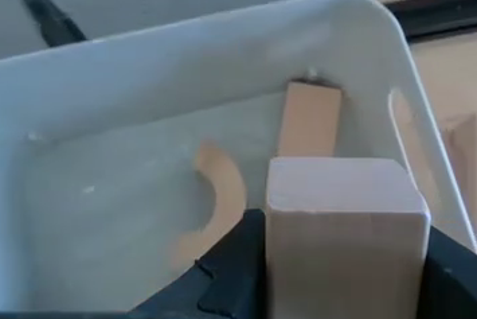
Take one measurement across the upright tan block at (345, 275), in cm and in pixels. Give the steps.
Physical size ≈ 2.8 cm
Endpoints: (268, 275), (421, 275)
Size in pixels = 421 - 268 = 153 px
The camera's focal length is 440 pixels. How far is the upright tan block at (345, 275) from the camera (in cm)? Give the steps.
Distance from the camera = focal length · physical size / size in pixels = 440 · 2.8 / 153 = 8.1 cm
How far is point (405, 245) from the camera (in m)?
0.077
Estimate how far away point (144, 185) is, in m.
0.232
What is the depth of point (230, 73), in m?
0.215
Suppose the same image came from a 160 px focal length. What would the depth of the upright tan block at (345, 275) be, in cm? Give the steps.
Distance from the camera = focal length · physical size / size in pixels = 160 · 2.8 / 153 = 2.9 cm
